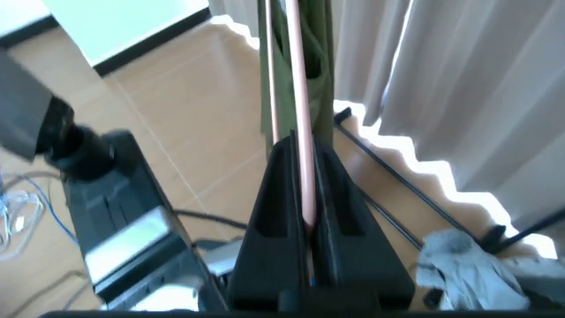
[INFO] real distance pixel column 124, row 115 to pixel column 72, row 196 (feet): 3.9
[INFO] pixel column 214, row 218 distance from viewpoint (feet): 3.8
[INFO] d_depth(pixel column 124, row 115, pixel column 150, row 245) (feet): 3.7
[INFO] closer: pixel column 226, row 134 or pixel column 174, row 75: pixel column 226, row 134
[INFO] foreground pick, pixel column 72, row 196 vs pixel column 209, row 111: pixel column 72, row 196
